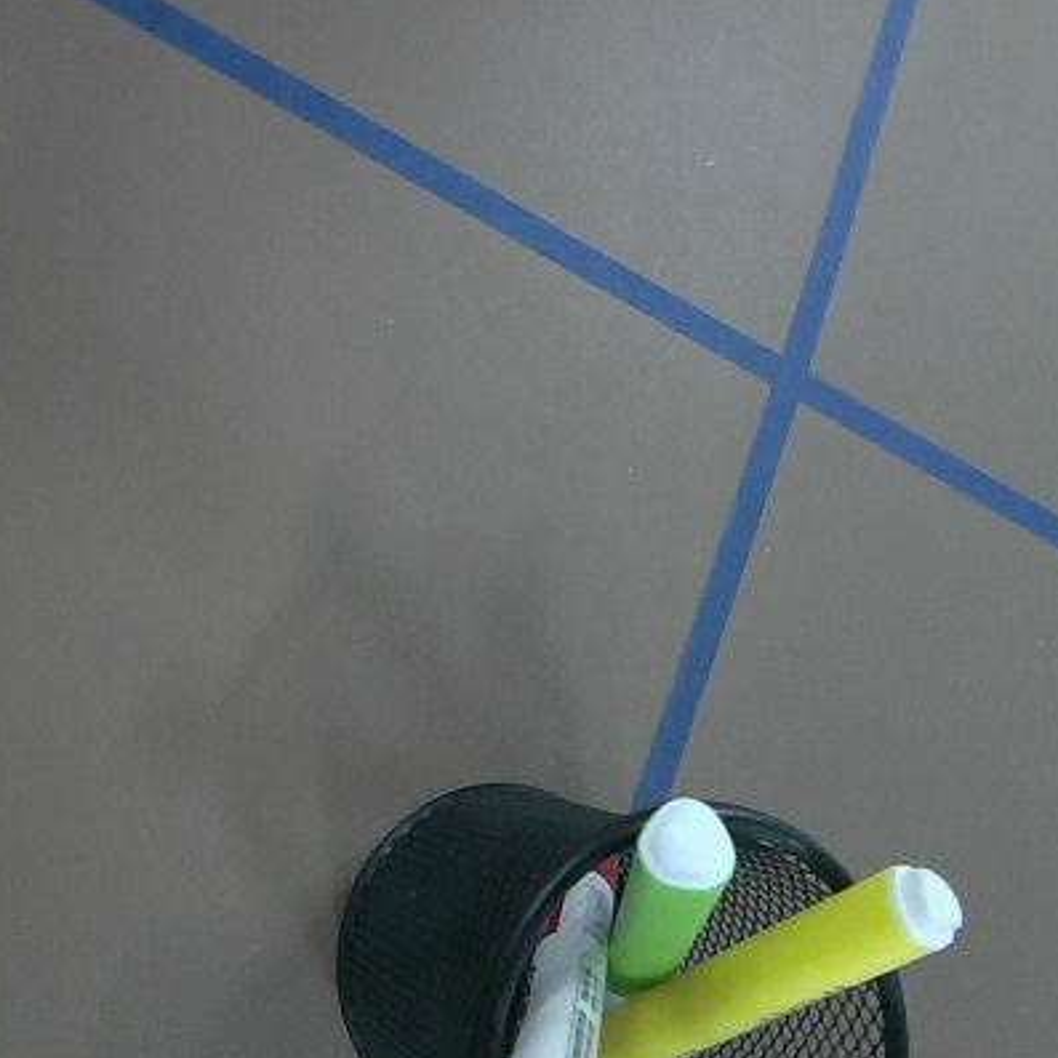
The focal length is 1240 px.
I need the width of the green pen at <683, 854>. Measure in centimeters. Around 1.6 cm across.
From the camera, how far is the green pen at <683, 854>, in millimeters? 220 mm.
